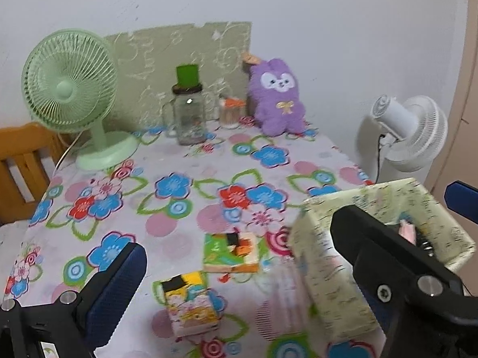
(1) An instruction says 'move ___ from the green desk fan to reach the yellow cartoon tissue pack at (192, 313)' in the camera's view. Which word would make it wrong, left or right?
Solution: Left.
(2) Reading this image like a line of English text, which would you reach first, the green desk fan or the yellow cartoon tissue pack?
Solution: The green desk fan.
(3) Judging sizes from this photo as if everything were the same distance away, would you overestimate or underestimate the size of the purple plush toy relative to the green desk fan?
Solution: Underestimate.
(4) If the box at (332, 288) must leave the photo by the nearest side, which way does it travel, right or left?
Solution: Right.
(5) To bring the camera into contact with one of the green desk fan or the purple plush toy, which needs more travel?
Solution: The purple plush toy.
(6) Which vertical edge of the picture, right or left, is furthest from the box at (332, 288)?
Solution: Left.
